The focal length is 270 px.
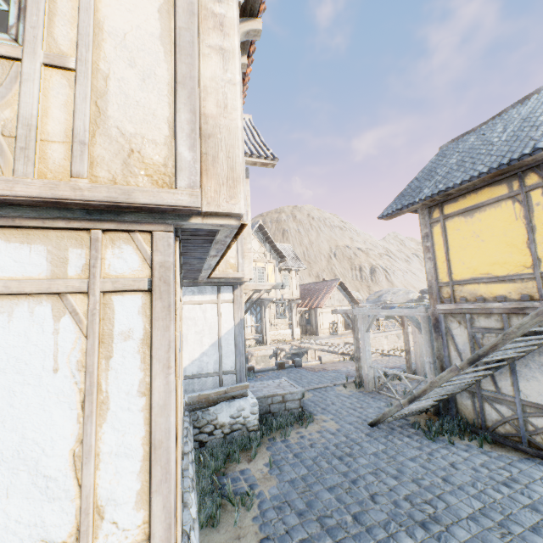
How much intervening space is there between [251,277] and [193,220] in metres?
4.81

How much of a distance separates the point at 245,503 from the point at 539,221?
7.63m

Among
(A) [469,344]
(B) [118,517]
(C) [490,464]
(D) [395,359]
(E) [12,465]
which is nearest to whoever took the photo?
(E) [12,465]

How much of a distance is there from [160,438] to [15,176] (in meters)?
1.98

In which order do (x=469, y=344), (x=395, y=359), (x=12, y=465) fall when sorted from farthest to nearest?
1. (x=395, y=359)
2. (x=469, y=344)
3. (x=12, y=465)

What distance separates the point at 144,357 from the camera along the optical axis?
2.00 meters

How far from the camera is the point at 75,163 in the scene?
1.83 m

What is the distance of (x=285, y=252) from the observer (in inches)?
1128

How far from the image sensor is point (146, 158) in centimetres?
201

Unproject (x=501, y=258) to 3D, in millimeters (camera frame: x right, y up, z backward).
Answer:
(5134, 293, -6051)

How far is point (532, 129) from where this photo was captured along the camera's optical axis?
19.0 ft

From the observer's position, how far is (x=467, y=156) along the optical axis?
24.0ft

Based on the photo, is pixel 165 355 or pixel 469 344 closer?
pixel 165 355

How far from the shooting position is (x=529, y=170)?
560 cm

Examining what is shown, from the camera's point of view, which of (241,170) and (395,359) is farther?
(395,359)

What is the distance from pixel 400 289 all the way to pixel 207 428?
51664mm

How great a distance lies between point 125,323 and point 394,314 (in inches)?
341

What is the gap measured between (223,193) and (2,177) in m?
1.38

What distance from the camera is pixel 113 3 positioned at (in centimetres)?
210

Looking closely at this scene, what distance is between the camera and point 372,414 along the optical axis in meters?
7.92

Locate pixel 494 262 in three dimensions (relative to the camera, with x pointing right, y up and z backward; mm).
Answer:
(5076, 203, -6188)

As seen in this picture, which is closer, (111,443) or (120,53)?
(111,443)

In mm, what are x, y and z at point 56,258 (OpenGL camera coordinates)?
(-1524, 93, -1924)
